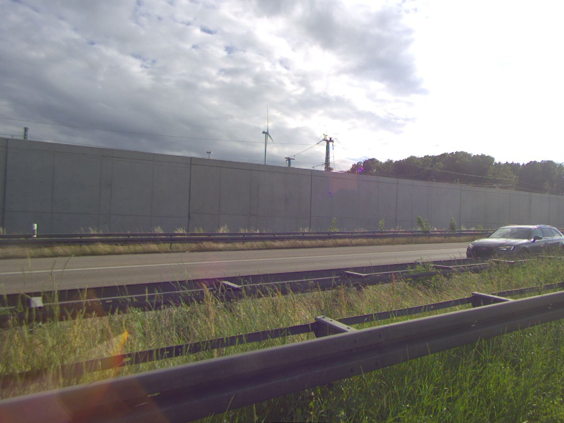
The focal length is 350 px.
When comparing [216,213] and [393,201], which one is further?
[393,201]

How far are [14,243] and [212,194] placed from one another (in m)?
12.3

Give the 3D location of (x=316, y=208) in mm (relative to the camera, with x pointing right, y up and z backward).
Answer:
(2946, 238, -29413)

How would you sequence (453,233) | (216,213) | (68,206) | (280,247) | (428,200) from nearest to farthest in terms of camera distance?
(280,247)
(68,206)
(216,213)
(453,233)
(428,200)

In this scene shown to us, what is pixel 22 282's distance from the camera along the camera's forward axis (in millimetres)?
8452

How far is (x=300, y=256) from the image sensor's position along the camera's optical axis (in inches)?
554

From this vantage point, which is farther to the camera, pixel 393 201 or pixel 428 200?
pixel 428 200

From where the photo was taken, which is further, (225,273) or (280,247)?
(280,247)

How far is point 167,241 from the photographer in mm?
19280

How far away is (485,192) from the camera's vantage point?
41.0 metres

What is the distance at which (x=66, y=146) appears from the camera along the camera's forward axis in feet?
69.1

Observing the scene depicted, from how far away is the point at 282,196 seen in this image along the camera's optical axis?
91.5 ft

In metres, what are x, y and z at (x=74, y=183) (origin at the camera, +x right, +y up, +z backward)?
(-12.36, 1.59, -21.23)

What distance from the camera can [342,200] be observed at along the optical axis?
3072 cm

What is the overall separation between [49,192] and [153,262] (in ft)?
42.3

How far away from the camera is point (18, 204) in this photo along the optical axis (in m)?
20.0

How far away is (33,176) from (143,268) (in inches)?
557

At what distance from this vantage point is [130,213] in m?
22.7

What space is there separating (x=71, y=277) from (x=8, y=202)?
582 inches

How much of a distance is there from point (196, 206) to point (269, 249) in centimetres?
909

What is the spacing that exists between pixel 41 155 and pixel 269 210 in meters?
14.9

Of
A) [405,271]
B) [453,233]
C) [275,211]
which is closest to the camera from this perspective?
[405,271]

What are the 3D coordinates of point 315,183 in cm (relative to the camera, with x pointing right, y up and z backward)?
(284, 231, -2933)
